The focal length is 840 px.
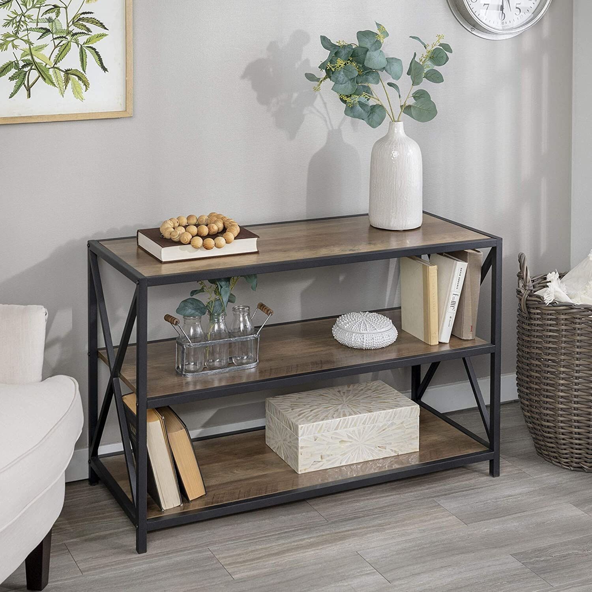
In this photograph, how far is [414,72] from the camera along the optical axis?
7.77 feet

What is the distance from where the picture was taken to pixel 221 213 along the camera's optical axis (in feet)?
8.23

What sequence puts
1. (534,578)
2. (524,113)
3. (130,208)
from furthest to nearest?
(524,113) > (130,208) > (534,578)

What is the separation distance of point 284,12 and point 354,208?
0.63 metres

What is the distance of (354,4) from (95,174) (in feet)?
3.06

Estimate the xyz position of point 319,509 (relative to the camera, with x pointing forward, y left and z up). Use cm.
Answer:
(235, -7, -60)

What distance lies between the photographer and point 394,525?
2.26 meters

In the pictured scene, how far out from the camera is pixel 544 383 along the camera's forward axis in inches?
98.9

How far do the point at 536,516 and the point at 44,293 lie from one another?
4.92 ft

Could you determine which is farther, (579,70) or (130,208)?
(579,70)

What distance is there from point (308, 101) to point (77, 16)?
71 centimetres

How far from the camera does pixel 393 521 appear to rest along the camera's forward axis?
89.9 inches

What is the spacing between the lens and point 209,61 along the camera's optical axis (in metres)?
2.37

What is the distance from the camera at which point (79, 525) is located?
2248 mm

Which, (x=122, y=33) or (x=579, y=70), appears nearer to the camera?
(x=122, y=33)

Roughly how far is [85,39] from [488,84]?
1316 mm

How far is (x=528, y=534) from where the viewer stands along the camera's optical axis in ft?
7.25

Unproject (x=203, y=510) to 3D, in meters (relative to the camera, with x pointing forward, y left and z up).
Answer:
(2.19, 0.24, -0.56)

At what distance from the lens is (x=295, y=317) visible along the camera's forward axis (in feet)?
8.79

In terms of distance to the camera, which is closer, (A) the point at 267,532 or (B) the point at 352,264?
(A) the point at 267,532

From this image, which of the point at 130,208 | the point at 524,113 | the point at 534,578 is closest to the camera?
the point at 534,578

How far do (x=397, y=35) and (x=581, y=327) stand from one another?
1.05 meters

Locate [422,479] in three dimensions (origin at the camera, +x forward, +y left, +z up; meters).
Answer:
(2.52, -0.38, -0.55)
